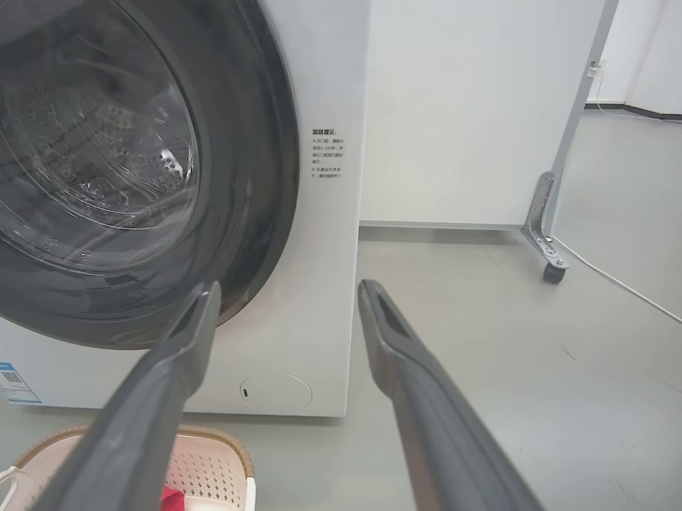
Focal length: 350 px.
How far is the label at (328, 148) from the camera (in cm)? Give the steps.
Actual size ~ 4.9 cm
Opposite edges: (328, 127), (328, 179)
Size in pixels = 179 - 127 = 52 px
Depth = focal length * actual size / size in pixels = 350 * 4.9 / 52 = 33.0 cm
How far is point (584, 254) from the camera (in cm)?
102.9
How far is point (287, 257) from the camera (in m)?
0.409
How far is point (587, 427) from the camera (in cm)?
58.1
